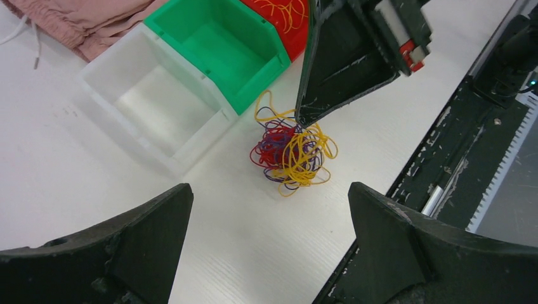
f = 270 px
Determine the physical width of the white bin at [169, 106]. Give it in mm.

118 millimetres

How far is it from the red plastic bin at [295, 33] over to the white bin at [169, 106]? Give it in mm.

226 millimetres

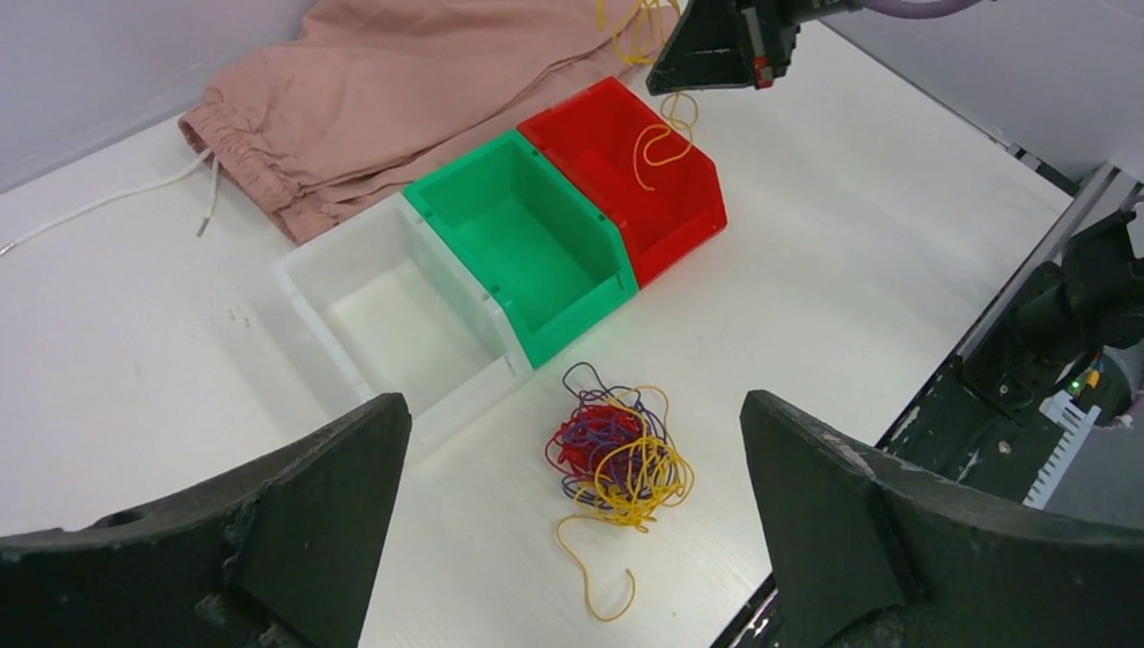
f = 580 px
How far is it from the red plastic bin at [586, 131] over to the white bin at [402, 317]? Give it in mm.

260 millimetres

